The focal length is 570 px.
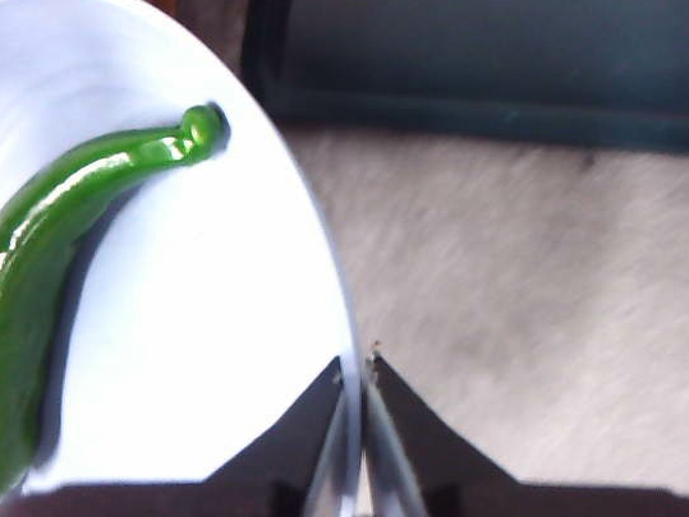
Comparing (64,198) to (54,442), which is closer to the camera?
(64,198)

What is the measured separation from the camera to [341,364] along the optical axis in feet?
0.374

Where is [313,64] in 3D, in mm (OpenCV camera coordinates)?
(-13, -85, 252)

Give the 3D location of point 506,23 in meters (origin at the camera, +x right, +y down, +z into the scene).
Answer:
(0.060, -0.087, 0.212)

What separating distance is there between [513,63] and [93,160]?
0.481ft

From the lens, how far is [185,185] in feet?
0.520

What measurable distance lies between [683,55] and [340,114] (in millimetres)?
126

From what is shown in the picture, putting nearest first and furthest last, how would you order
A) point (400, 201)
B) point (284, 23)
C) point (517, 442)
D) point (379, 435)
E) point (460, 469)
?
point (460, 469), point (379, 435), point (517, 442), point (400, 201), point (284, 23)

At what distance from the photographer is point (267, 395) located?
15.1 cm

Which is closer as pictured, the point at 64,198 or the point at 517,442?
the point at 64,198

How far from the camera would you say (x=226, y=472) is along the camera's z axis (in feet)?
0.272

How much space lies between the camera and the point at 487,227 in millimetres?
217

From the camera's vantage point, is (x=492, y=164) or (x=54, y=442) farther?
(x=492, y=164)

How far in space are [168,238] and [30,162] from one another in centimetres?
5.5

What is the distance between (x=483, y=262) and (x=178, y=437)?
123 millimetres

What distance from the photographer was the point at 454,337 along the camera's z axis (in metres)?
0.223

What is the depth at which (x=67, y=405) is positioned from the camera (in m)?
0.191

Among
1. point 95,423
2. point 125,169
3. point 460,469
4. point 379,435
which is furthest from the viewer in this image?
point 95,423

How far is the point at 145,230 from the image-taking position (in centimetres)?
16.9

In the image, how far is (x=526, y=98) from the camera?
20.8 centimetres

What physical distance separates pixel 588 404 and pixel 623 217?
0.215ft

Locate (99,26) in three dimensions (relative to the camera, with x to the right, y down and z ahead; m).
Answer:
(-0.061, -0.058, 0.146)

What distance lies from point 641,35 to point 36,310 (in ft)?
0.706
